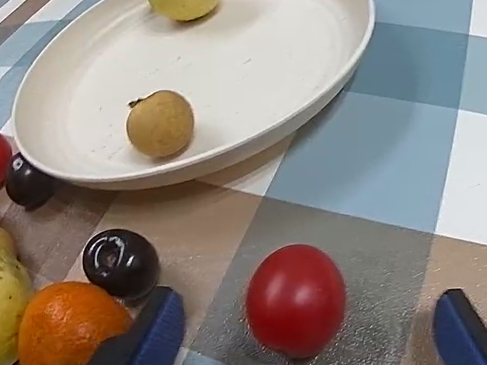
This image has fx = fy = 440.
Q1. How wide is the red tomato seen at column 296, row 292 where the fingers would close on it?
A1. It's about 2.7 centimetres across.

Q2. Please compute the straight-line distance between the cream plate seen at column 257, row 67 and the red tomato seen at column 296, row 292.
A2. approx 13.5 centimetres

Q3. The red tomato seen at column 296, row 292 and the cream plate seen at column 257, row 67: which of them is farther from the lens?
A3. The farther one is the cream plate.

